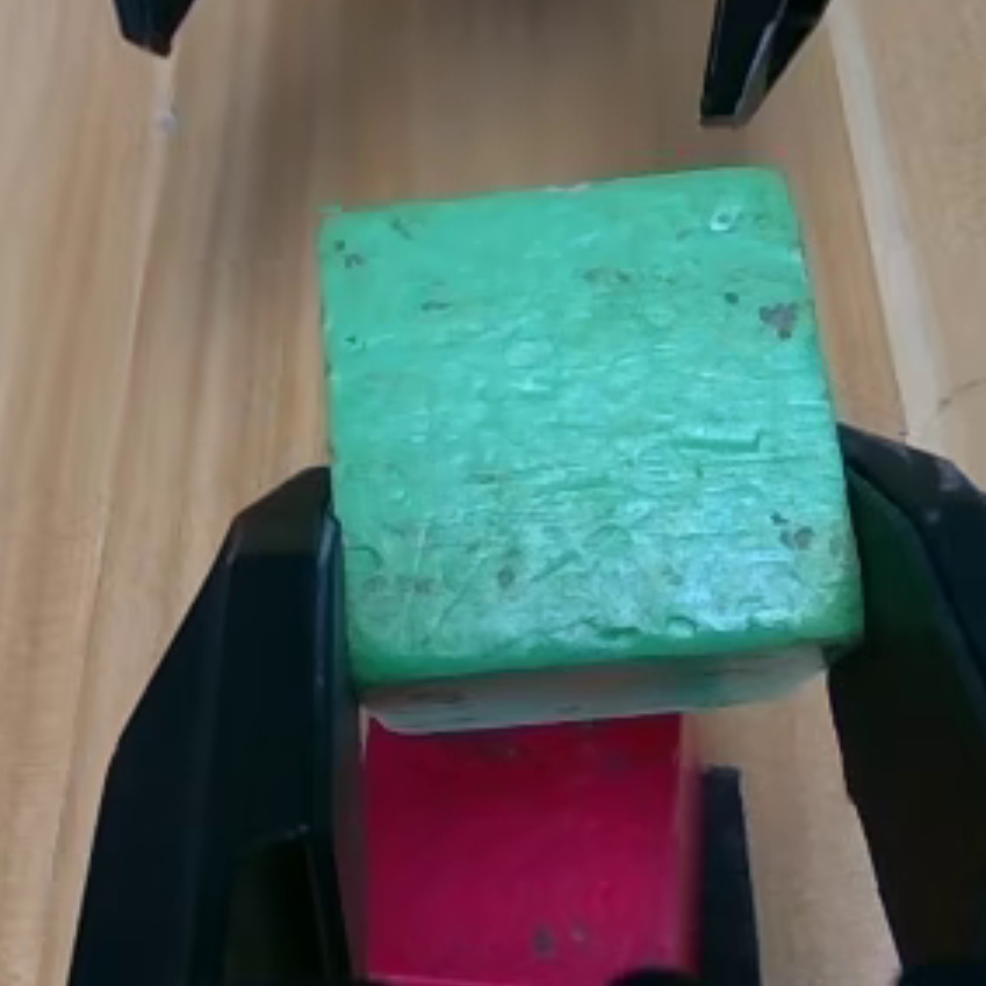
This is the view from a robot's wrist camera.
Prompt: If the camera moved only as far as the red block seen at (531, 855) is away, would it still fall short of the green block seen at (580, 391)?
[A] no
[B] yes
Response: A

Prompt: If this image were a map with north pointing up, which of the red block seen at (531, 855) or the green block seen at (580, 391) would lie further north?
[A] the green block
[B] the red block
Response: A

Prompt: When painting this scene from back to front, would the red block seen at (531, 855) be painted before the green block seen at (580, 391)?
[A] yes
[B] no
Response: A

